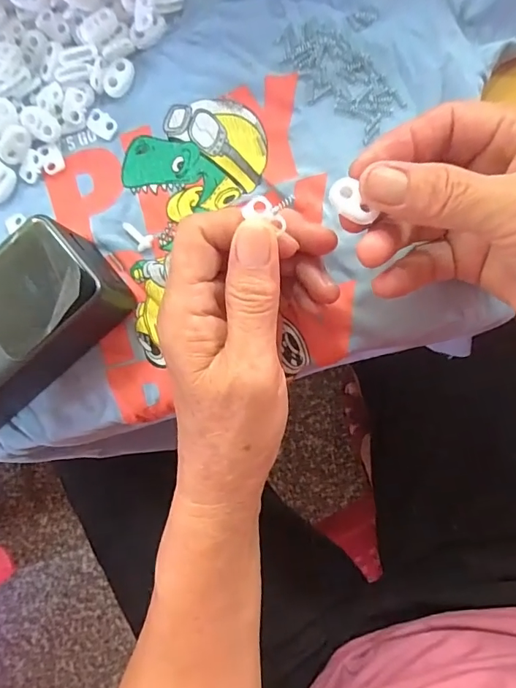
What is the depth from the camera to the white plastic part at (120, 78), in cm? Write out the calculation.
Edges: (119, 58), (118, 98)
Actual size across the line of sight ~ 2.3 cm
Size in pixels = sqrt((119 - 118)**2 + (98 - 58)**2) = 40 px
Focal length ~ 460 px
Depth = focal length * actual size / size in pixels = 460 * 2.3 / 40 = 26.4 cm
